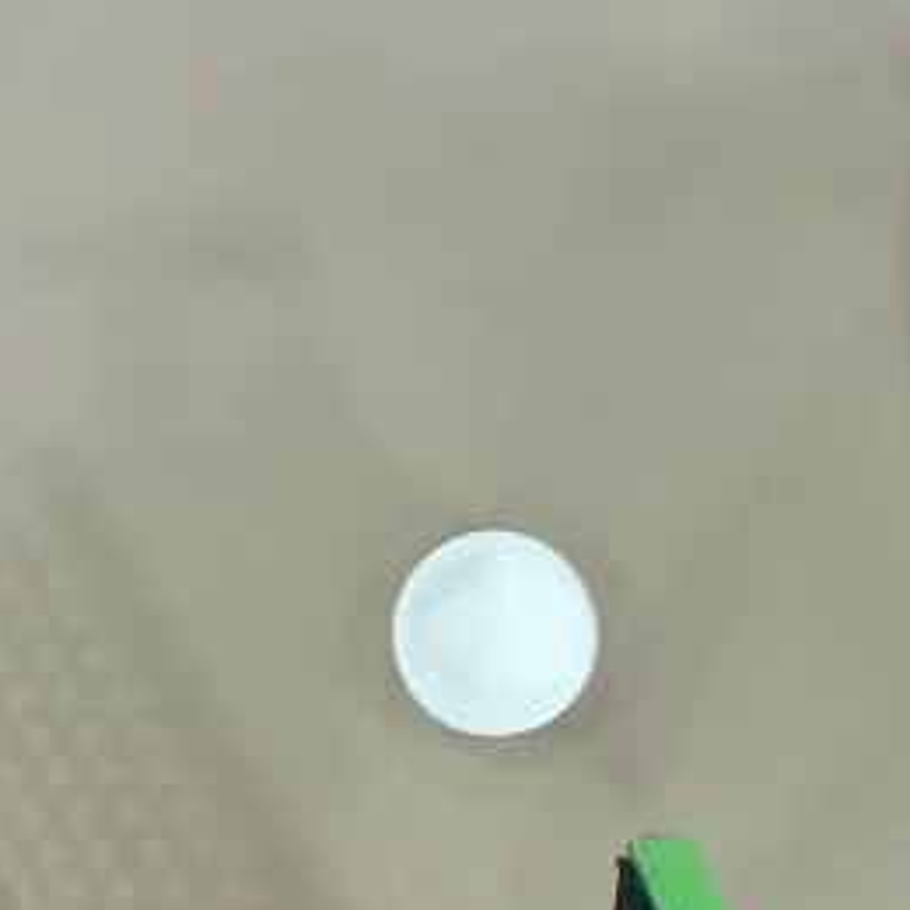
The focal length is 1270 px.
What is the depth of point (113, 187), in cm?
36.8
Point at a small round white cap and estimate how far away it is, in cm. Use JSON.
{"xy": [495, 628], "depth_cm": 32.4}
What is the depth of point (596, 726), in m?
0.32
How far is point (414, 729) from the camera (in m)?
0.33
